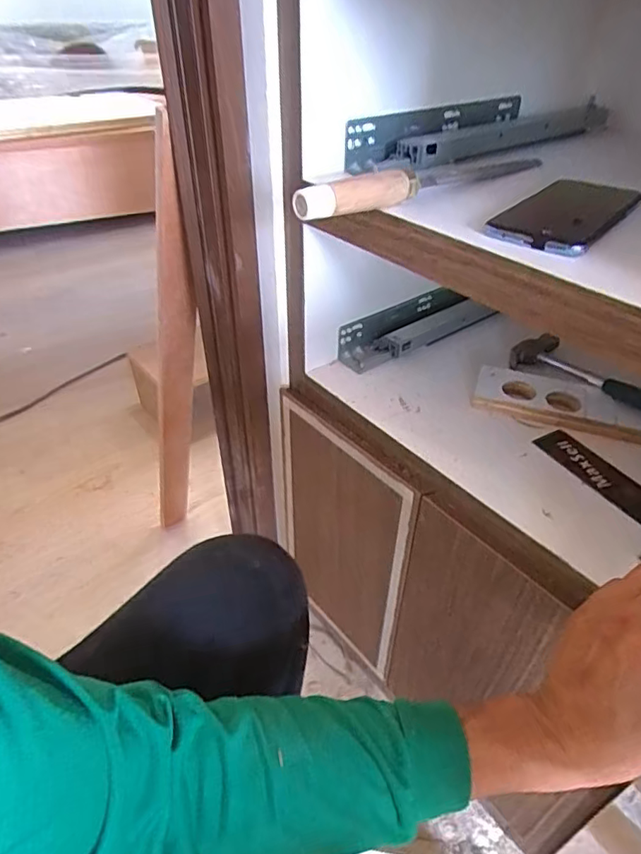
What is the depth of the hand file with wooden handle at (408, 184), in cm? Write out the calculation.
Endpoints: (292, 207), (541, 161)
True size ≈ 21.7 cm
Size in the image = √((541 - 292)² + (207 - 161)²) = 253 px
Focal length ≈ 530 px
Distance = focal length · true size / size in the image = 530 · 21.7 / 253 = 45.5 cm
